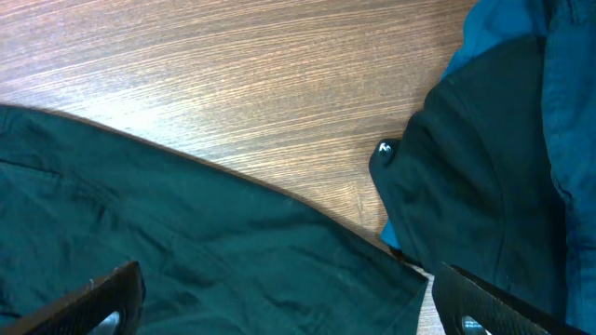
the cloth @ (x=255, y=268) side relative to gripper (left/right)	Left
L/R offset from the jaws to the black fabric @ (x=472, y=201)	Right 15.2 cm
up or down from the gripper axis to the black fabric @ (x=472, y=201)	Down
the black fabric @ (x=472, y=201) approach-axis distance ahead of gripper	15.2 cm
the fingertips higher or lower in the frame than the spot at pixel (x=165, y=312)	Higher
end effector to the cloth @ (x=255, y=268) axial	15.8 cm
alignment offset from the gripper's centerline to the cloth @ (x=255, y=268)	Left 4.0 cm, down 14.5 cm
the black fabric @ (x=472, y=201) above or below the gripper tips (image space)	Above
